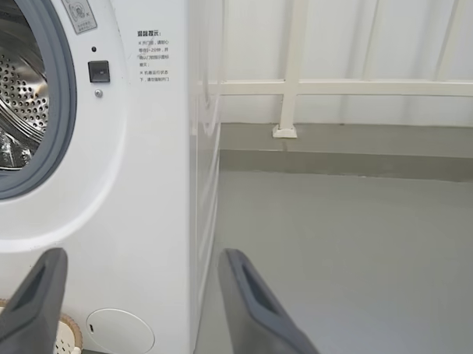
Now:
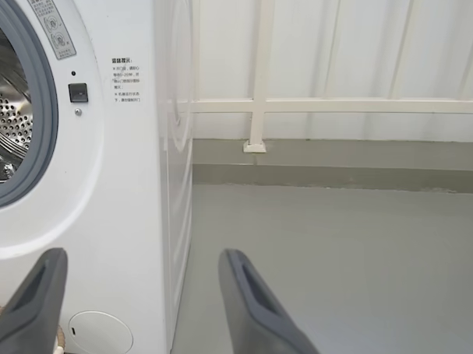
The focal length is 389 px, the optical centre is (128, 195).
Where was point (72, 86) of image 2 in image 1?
[92, 64]
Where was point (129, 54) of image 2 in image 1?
[158, 26]
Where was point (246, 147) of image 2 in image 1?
[276, 132]
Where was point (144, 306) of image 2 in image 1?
[168, 306]
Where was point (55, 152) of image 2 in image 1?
[73, 137]
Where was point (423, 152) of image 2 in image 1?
[468, 140]
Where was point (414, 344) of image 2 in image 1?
[462, 350]
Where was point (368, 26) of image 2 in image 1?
[414, 1]
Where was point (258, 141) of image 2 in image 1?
[289, 126]
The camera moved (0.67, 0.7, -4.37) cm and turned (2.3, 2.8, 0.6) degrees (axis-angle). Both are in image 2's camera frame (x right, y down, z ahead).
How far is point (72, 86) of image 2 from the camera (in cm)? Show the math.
Same point in image 1: (92, 64)
Lens distortion: small
Without the rotation = (92, 64) rotated by (-2.3, -2.8, -0.6) degrees = (72, 81)
Parallax in y = 81 - 86 = -5 px, too small to triangulate
Estimated depth ≈ 43.3 cm
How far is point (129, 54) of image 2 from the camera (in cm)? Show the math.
Same point in image 1: (158, 26)
Lens distortion: small
Without the rotation = (158, 26) rotated by (-2.3, -2.8, -0.6) degrees = (137, 44)
Parallax in y = 44 - 54 = -10 px
Pixels from centre = 44 - 195 = -151 px
Depth = (focal length × move down - pixels from centre × move ahead) / parallax = (389 × 0.7 - (-151) × (-4.37)) / (-10) = (272.3 - 659.87) / (-10) = -387.57 / (-10) = 38.8 cm
